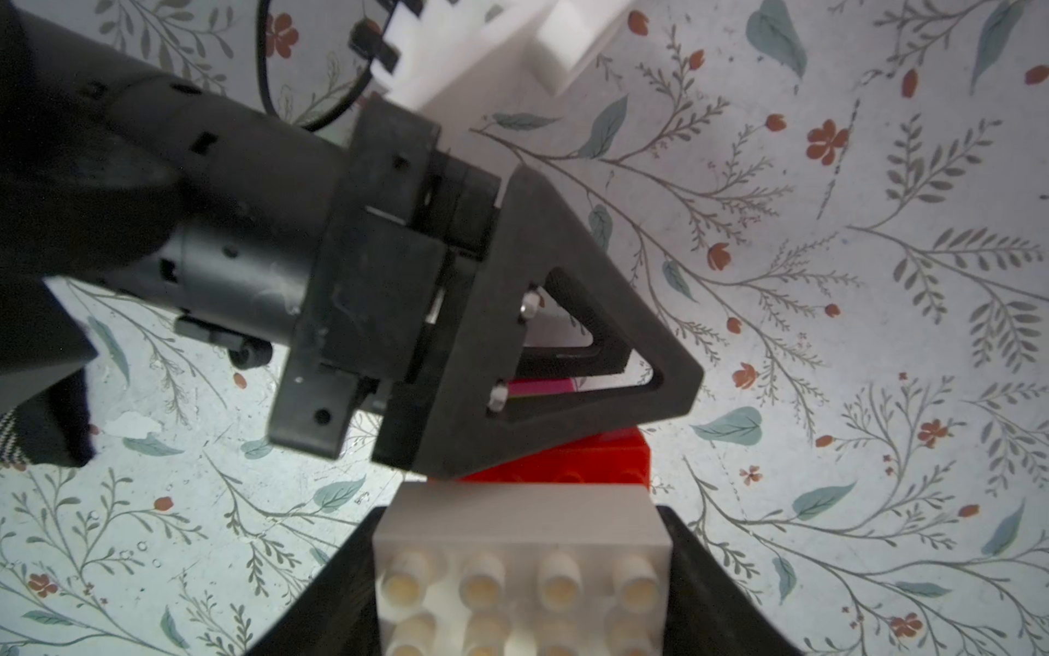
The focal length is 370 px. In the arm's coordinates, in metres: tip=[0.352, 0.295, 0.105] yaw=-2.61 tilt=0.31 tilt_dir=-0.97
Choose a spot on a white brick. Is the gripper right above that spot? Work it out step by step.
White brick: at (520, 550)
Spot straight below the gripper: (522, 530)
Error right in the image ≈ 0.000 m
Error up in the image ≈ 0.012 m (as if seen from straight overhead; perspective puts the point's pixel below the landing spot)
Image right, in the arm's axes = (cos(yaw), sin(yaw)) = (cos(-2.61), sin(-2.61)) = (-0.862, -0.507)
Image up, in the arm's axes = (-sin(yaw), cos(yaw)) = (0.507, -0.862)
Move = error right × image right + error up × image up = 0.000 × (-0.862, -0.507) + 0.012 × (0.507, -0.862) = (0.006, -0.010) m
Target = tip + move = (0.352, 0.295) + (0.006, -0.010) = (0.358, 0.285) m
Distance to move = √(0.006² + (-0.010)²) = 0.012 m
Lined up (within 0.02 m)? 0.012 < 0.02, so yes
